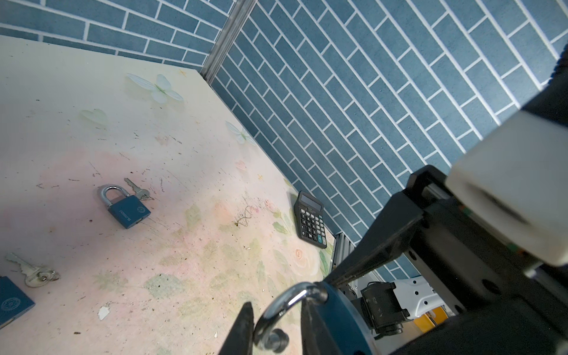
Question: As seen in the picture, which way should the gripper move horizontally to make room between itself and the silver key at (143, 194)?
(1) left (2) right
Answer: 2

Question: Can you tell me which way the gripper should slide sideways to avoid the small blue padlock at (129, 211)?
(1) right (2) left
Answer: 1

